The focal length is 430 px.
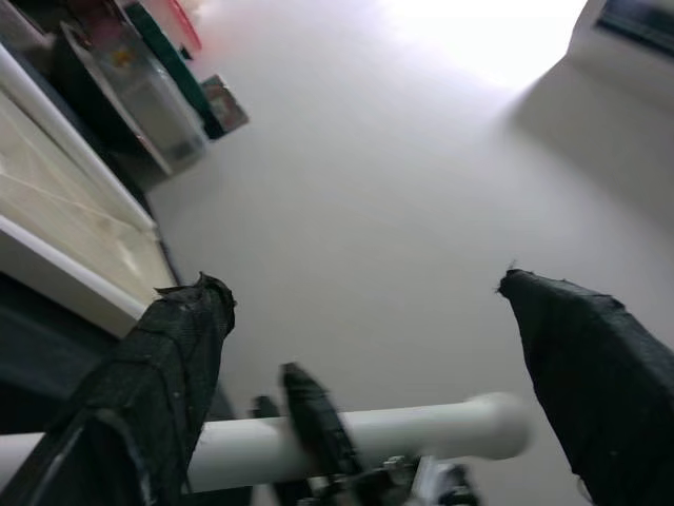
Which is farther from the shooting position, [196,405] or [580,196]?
[580,196]

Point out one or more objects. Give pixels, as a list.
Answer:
- leg [420,429]

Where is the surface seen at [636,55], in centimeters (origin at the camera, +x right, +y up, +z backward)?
(62.4, 41.5, -90.7)

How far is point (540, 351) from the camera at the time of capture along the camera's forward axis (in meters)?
0.089

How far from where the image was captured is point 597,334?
0.074 metres

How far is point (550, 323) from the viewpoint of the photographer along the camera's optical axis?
0.087 metres

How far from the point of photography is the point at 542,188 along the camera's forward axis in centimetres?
93.4

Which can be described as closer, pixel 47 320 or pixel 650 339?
pixel 650 339

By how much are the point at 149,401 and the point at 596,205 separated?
1010mm

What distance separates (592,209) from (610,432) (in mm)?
959

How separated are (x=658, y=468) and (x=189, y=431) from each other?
79 millimetres

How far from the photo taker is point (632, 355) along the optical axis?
0.067m

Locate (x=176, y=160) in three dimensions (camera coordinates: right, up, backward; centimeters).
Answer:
(-43.4, 24.2, -113.5)

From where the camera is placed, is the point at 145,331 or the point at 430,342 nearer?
the point at 145,331

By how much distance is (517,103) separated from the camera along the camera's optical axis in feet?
3.447

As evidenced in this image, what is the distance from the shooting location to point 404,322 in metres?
0.855

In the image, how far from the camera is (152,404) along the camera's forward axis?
64 mm
